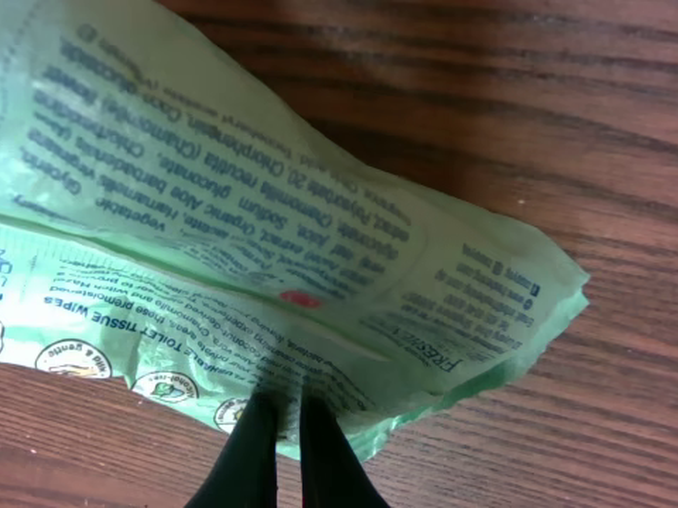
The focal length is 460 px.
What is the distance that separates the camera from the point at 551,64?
0.245 ft

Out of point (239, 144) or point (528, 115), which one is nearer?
point (239, 144)

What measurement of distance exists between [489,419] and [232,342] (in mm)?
66

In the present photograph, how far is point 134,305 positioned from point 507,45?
2.96 inches

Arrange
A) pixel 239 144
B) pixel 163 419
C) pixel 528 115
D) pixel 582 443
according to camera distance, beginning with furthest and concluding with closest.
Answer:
pixel 163 419 > pixel 582 443 > pixel 528 115 > pixel 239 144

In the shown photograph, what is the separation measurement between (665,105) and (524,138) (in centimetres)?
2.1

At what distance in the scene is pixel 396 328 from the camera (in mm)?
73

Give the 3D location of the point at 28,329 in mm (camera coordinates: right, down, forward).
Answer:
(-60, 15, 84)

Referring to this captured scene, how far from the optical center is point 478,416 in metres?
0.109

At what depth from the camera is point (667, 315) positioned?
91 millimetres

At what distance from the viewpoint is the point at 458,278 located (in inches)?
2.73

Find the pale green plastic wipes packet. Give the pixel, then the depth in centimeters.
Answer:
(209, 254), 6.5 centimeters

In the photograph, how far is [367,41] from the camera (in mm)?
77

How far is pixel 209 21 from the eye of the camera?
0.078 meters

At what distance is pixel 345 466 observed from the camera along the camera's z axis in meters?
0.065

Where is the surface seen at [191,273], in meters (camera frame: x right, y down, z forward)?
(-0.023, 0.003, 0.070)

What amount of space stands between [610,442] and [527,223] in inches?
2.32

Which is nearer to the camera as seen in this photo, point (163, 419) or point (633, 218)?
point (633, 218)
